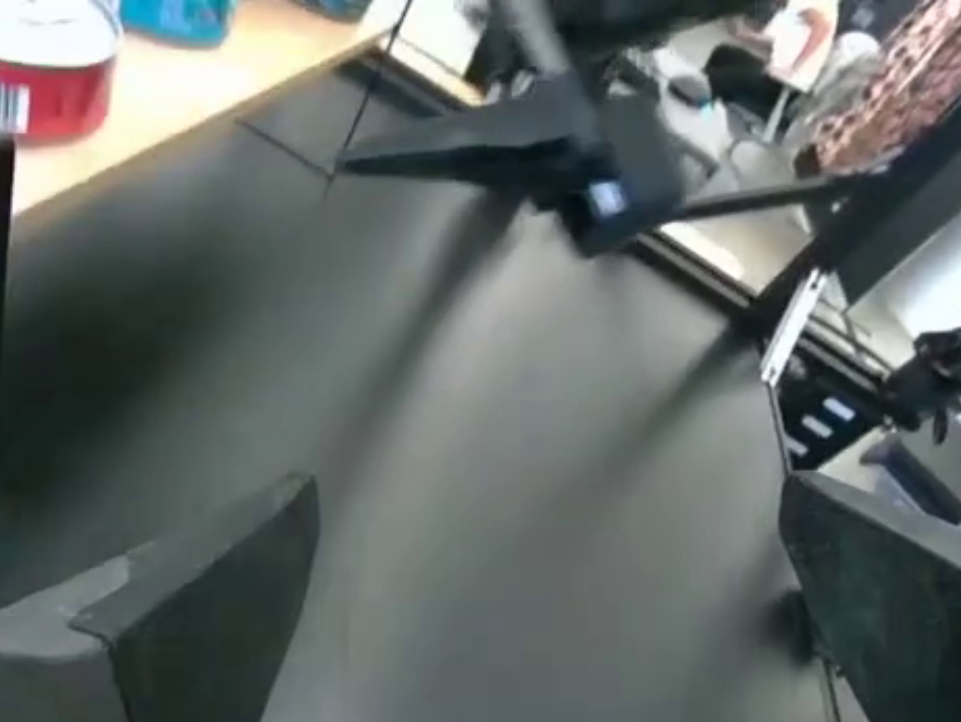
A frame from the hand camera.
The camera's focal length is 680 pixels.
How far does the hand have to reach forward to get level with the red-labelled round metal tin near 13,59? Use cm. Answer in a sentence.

The forward offset of the red-labelled round metal tin near 13,59 from the gripper's fingertips along the approach axis is 14.2 centimetres.

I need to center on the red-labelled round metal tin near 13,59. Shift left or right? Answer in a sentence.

To bring the tool in line with the red-labelled round metal tin near 13,59, nudge it left.

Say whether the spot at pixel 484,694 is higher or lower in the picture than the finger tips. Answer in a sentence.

In the picture, the spot at pixel 484,694 appears lower than the finger tips.

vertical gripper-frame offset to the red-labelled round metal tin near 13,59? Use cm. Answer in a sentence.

The gripper's vertical error to the red-labelled round metal tin near 13,59, expressed in its own frame, is 8.0 centimetres up.

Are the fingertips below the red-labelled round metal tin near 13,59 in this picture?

Yes.

